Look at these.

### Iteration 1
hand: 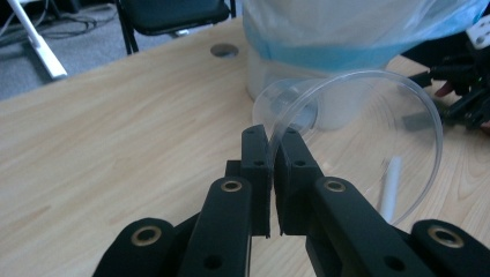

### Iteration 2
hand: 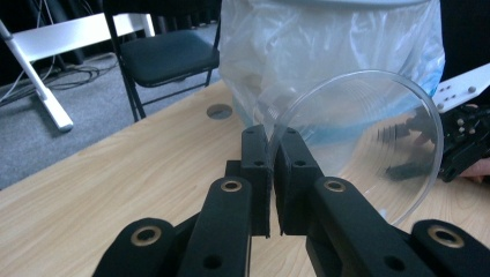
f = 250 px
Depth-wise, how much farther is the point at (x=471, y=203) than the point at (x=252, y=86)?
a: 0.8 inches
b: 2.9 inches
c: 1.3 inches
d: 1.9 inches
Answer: b
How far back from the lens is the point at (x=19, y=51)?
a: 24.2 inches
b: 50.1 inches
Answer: b
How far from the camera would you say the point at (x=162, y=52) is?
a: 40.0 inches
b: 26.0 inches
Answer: a
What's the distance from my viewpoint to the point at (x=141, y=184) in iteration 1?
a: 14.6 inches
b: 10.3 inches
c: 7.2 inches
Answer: b
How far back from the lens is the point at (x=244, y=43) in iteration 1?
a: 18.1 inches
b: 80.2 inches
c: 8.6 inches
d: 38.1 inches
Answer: a
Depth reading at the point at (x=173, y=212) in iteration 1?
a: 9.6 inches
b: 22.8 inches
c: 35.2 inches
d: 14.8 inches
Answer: a
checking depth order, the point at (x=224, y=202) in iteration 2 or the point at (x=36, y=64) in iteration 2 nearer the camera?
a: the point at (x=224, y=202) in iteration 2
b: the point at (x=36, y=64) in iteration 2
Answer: a
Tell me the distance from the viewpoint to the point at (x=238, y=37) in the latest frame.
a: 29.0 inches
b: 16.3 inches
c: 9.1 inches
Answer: c
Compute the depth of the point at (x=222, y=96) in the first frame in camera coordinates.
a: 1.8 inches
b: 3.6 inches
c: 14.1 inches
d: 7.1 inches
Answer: c
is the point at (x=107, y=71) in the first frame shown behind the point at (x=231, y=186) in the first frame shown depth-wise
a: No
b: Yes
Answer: b
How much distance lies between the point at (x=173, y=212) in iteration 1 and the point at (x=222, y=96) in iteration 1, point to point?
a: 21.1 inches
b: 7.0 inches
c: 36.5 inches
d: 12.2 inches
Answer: b
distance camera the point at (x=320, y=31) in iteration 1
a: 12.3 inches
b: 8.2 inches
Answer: b
